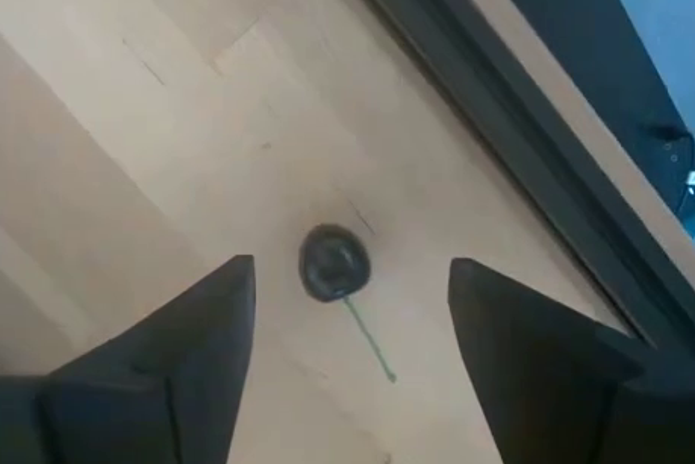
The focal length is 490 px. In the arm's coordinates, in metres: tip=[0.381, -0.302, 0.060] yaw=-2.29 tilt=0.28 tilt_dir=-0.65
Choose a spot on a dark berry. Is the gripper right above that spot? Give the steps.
Dark berry: pixel (335, 261)
Going straight down, the gripper lands at: (340, 255)
Gap right in the picture ≈ -0.002 m
Gap up in the picture ≈ -0.001 m
Picture right, in the arm's axes = (cos(yaw), sin(yaw)) = (cos(-2.29), sin(-2.29)) = (-0.659, -0.752)
Picture up, in the arm's axes = (-sin(yaw), cos(yaw)) = (0.752, -0.659)
Move = gap right * picture right + gap up * picture up = -0.002 * (-0.659, -0.752) + (-0.001) * (0.752, -0.659) = (0.001, 0.002) m
New position = tip + move = (0.381, -0.302) + (0.001, 0.002) = (0.382, -0.300) m
Length of the move = sqrt(0.001^2 + 0.002^2) = 0.002 m
Lined up (within 0.02 m)? 0.002 < 0.02, so yes
